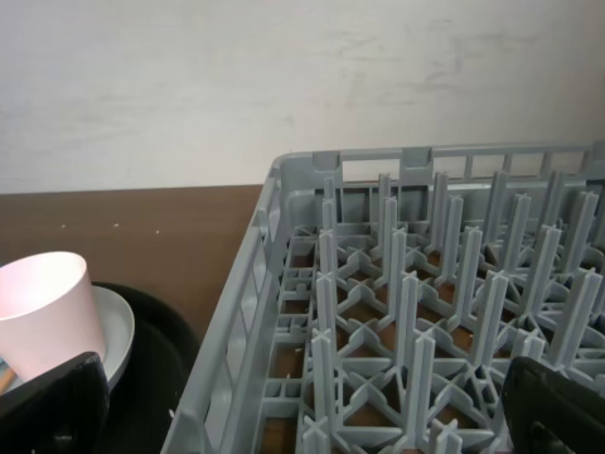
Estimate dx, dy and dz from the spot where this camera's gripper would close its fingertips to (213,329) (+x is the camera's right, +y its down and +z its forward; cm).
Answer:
(-4.6, 2.0, 12.2)

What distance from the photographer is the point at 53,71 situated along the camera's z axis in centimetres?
58.6

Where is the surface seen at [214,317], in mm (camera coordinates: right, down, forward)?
(-48, 50, 225)

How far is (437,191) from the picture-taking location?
42.2 cm

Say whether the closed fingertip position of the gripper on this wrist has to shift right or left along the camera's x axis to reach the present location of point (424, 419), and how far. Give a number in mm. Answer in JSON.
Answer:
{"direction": "right", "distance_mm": 73}

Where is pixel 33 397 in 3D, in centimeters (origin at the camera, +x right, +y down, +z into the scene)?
(-4.7, 3.0, 7.1)

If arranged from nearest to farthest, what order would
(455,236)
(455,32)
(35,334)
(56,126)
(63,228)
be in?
(35,334) < (455,236) < (455,32) < (63,228) < (56,126)

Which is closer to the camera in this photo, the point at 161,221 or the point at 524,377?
the point at 524,377

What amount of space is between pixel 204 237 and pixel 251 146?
0.575ft

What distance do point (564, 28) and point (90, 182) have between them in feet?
2.35

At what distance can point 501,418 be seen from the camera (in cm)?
24.6

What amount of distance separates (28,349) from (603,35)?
2.211 ft

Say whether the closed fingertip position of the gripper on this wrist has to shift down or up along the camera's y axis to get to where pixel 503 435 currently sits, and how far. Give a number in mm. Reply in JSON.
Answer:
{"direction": "down", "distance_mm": 87}

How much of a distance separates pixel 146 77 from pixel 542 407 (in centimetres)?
61.8

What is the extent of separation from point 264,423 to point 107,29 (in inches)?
21.38

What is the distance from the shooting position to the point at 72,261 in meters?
0.30

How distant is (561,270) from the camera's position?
1.206 feet

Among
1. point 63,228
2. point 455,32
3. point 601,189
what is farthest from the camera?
point 63,228

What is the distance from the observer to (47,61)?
580 mm

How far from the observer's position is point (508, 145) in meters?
0.44

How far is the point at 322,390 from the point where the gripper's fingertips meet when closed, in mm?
155

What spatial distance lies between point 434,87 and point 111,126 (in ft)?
1.56

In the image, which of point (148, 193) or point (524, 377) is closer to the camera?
point (524, 377)

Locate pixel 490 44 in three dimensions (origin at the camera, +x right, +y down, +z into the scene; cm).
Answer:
(23.9, -23.2, 51.8)

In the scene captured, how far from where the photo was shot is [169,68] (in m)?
0.57

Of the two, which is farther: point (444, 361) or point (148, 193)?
point (148, 193)

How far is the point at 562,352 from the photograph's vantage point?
273 mm
